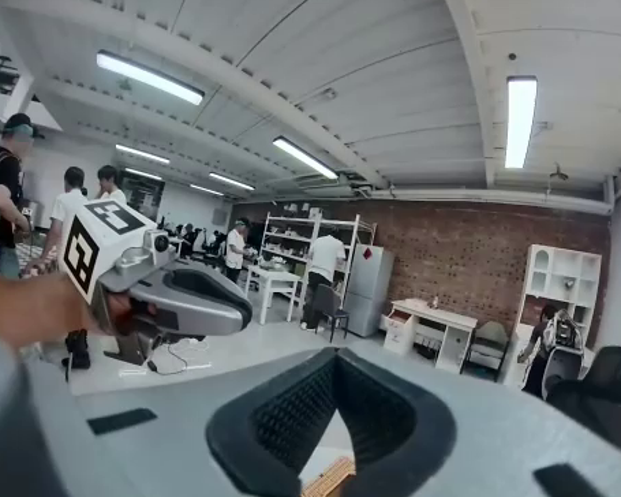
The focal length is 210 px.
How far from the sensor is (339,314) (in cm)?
290.8

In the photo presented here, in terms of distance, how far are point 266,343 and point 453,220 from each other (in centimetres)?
332.8

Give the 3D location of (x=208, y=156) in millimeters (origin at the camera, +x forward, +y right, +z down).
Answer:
(4555, -2513, -2205)

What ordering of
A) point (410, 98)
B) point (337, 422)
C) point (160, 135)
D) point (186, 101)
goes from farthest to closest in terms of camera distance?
point (160, 135) → point (186, 101) → point (410, 98) → point (337, 422)

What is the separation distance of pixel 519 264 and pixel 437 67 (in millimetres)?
2703

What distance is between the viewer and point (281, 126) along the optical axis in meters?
2.719

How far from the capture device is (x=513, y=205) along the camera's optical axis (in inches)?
83.28

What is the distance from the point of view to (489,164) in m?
1.789

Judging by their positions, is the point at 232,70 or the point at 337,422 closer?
the point at 337,422

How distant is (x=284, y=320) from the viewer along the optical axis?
11.361ft

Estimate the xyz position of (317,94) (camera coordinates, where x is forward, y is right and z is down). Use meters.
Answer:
(1.881, 0.034, -1.625)

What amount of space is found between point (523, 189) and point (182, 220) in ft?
26.085

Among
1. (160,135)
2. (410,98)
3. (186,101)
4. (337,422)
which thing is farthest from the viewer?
(160,135)

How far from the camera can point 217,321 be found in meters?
0.162

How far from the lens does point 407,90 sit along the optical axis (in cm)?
146.8

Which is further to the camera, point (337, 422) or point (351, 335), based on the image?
point (351, 335)

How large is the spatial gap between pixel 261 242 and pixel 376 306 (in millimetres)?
3749

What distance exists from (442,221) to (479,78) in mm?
2394

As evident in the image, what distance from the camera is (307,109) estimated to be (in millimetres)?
2179

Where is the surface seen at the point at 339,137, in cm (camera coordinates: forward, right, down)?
(266.5, 37.6, -157.4)

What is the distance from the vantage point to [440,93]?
1.346 m

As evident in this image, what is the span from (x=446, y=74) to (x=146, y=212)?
7283mm

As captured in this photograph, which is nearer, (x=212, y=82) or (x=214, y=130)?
(x=212, y=82)
